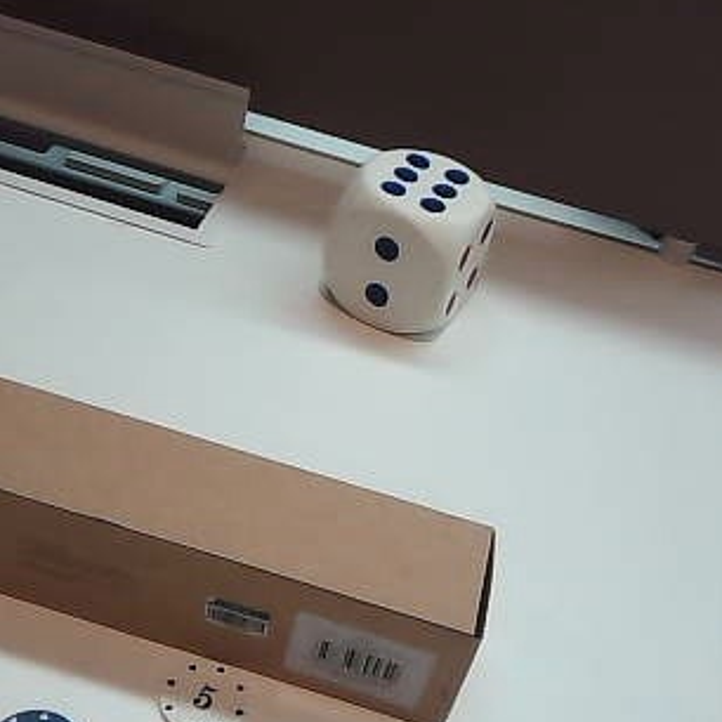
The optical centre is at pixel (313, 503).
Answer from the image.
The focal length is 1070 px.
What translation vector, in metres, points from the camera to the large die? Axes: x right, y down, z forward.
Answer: (0.055, -0.151, 0.618)
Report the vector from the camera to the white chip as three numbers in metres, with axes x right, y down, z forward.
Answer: (-0.047, 0.084, 0.462)
